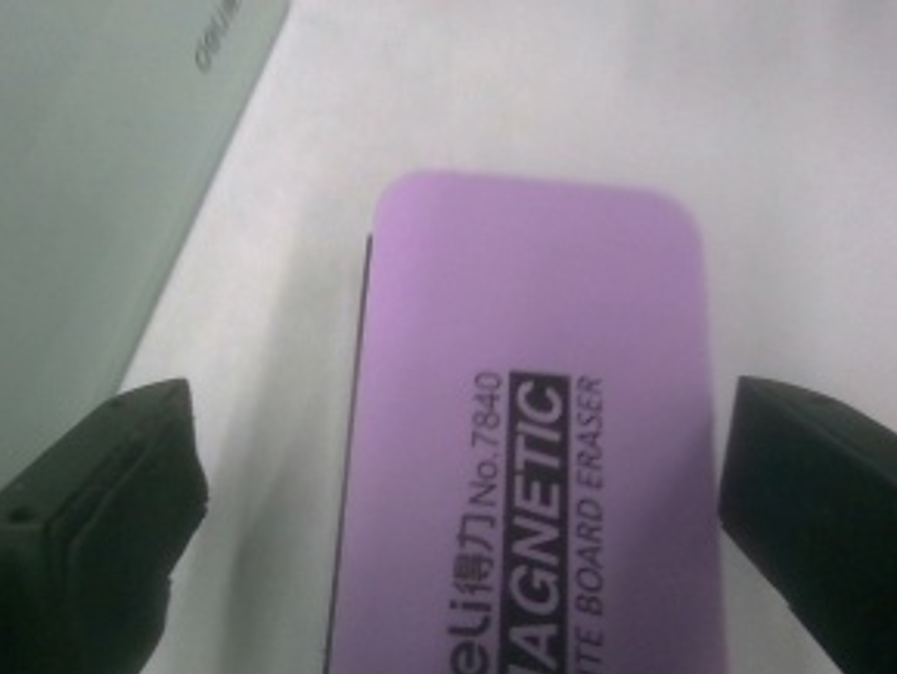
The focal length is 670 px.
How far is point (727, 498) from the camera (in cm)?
8.7
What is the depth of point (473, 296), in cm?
9.8
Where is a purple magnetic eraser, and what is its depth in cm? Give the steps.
Position in the image: (529, 619)
Endpoints: (352, 459), (709, 459)
Size in the image = 709 - 352 = 357 px
Actual size: about 4.9 cm
Depth = focal length * actual size / size in the image = 670 * 4.9 / 357 = 9.2 cm
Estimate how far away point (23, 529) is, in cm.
6.2
